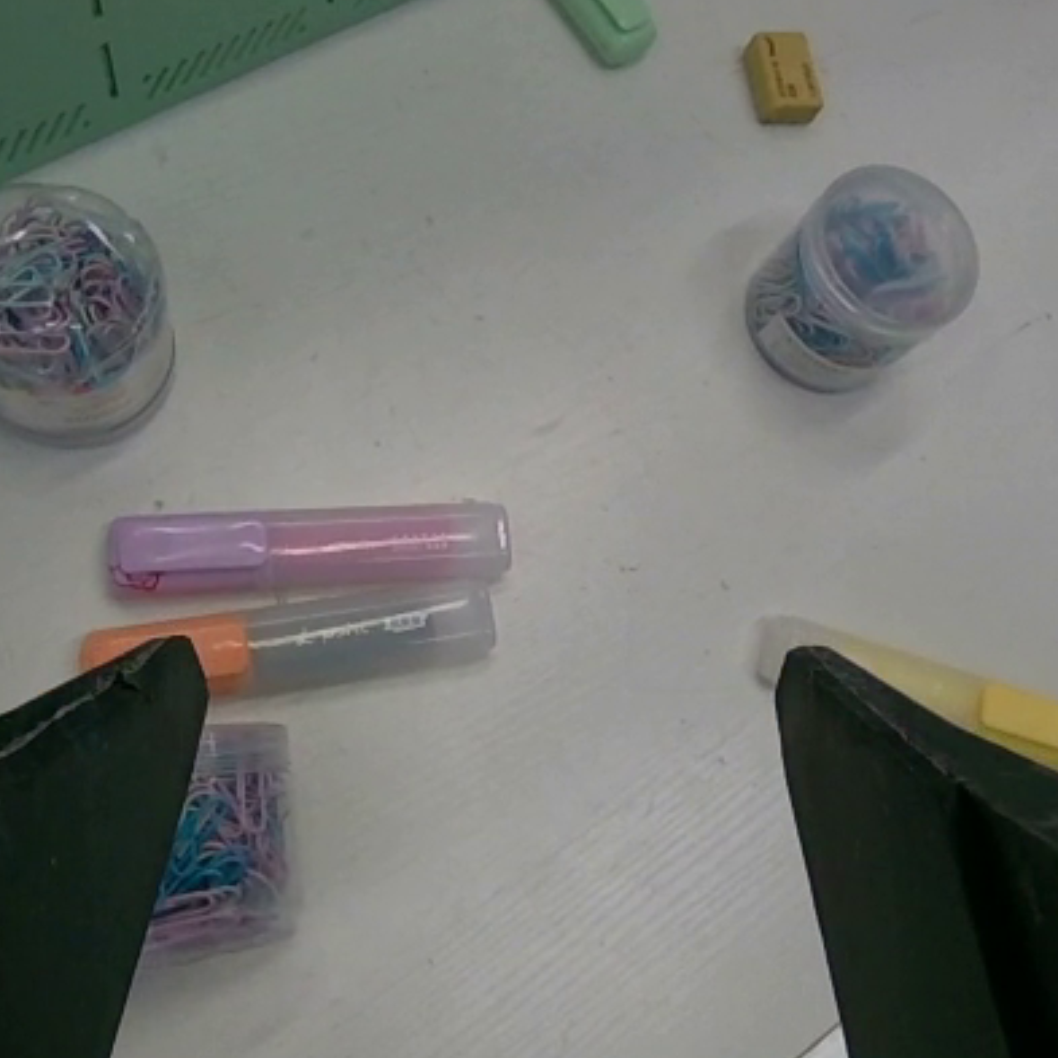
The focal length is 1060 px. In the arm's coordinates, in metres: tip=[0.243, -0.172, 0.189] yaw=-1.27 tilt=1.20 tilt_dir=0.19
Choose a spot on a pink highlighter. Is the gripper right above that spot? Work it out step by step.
Pink highlighter: at (432, 539)
Where the gripper would land: (358, 772)
Error right in the image ≈ 0.018 m
Error up in the image ≈ 0.068 m
Image right, in the arm's axes = (cos(yaw), sin(yaw)) = (cos(-1.27), sin(-1.27)) = (0.296, -0.955)
Image up, in the arm's axes = (-sin(yaw), cos(yaw)) = (0.955, 0.296)
Move = error right × image right + error up × image up = 0.018 × (0.296, -0.955) + 0.068 × (0.955, 0.296) = (0.070, 0.003) m
New position = tip + move = (0.243, -0.172) + (0.070, 0.003) = (0.313, -0.169) m
Distance to move = √(0.070² + 0.003²) = 0.070 m
Lined up (within 0.02 m)? 0.070 ≥ 0.02, so no
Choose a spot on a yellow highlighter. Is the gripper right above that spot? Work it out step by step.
Yellow highlighter: at (1018, 720)
Where the gripper would land: (358, 772)
Error right in the image ≈ 0.214 m
Error up in the image ≈ 0.019 m
Image right, in the arm's axes = (cos(yaw), sin(yaw)) = (cos(-1.27), sin(-1.27)) = (0.296, -0.955)
Image up, in the arm's axes = (-sin(yaw), cos(yaw)) = (0.955, 0.296)
Move = error right × image right + error up × image up = 0.214 × (0.296, -0.955) + 0.019 × (0.955, 0.296) = (0.081, -0.199) m
New position = tip + move = (0.243, -0.172) + (0.081, -0.199) = (0.324, -0.371) m
Distance to move = √(0.081² + (-0.199)²) = 0.215 m
Lined up (within 0.02 m)? 0.215 ≥ 0.02, so no
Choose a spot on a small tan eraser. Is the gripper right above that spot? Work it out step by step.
Small tan eraser: at (779, 55)
Where the gripper would land: (358, 772)
Error right in the image ≈ 0.142 m
Error up in the image ≈ 0.267 m
Image right, in the arm's axes = (cos(yaw), sin(yaw)) = (cos(-1.27), sin(-1.27)) = (0.296, -0.955)
Image up, in the arm's axes = (-sin(yaw), cos(yaw)) = (0.955, 0.296)
Move = error right × image right + error up × image up = 0.142 × (0.296, -0.955) + 0.267 × (0.955, 0.296) = (0.297, -0.057) m
New position = tip + move = (0.243, -0.172) + (0.297, -0.057) = (0.540, -0.229) m
Distance to move = √(0.297² + (-0.057)²) = 0.302 m
Lined up (within 0.02 m)? 0.302 ≥ 0.02, so no
